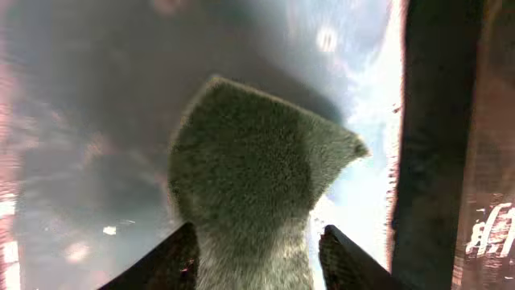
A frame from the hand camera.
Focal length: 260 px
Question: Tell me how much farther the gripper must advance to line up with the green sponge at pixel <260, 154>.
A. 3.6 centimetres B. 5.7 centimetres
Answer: A.

